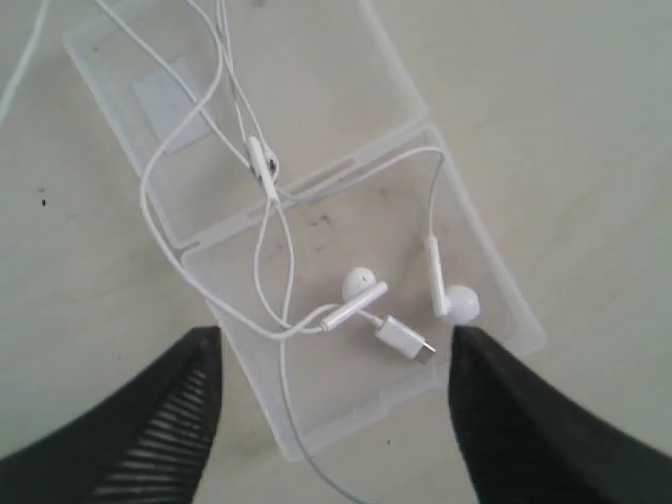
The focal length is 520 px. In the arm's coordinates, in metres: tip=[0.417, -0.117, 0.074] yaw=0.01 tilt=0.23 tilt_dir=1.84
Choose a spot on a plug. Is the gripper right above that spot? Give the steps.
Plug: at (404, 339)
Going straight down, the gripper lands at: (350, 275)
Error right in the image ≈ 0.023 m
Error up in the image ≈ -0.025 m
Image right, in the arm's axes = (cos(yaw), sin(yaw)) = (cos(0.01), sin(0.01)) = (1.000, 0.010)
Image up, in the arm's axes = (-sin(yaw), cos(yaw)) = (-0.010, 1.000)
Move = error right × image right + error up × image up = 0.023 × (1.000, 0.010) + (-0.025) × (-0.010, 1.000) = (0.023, -0.025) m
Target = tip + move = (0.417, -0.117) + (0.023, -0.025) = (0.440, -0.142) m
Length of the move = √(0.023² + (-0.025)²) = 0.034 m
Lined up (within 0.02 m)? 0.034 ≥ 0.02, so no
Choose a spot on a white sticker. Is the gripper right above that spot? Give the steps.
White sticker: at (169, 101)
Going straight down, the gripper lands at: (350, 275)
Error right in the image ≈ -0.074 m
Error up in the image ≈ 0.070 m
Image right, in the arm's axes = (cos(yaw), sin(yaw)) = (cos(0.01), sin(0.01)) = (1.000, 0.010)
Image up, in the arm's axes = (-sin(yaw), cos(yaw)) = (-0.010, 1.000)
Move = error right × image right + error up × image up = -0.074 × (1.000, 0.010) + 0.070 × (-0.010, 1.000) = (-0.075, 0.069) m
Target = tip + move = (0.417, -0.117) + (-0.075, 0.069) = (0.342, -0.048) m
Length of the move = √((-0.075)² + 0.069²) = 0.102 m
Lined up (within 0.02 m)? 0.102 ≥ 0.02, so no
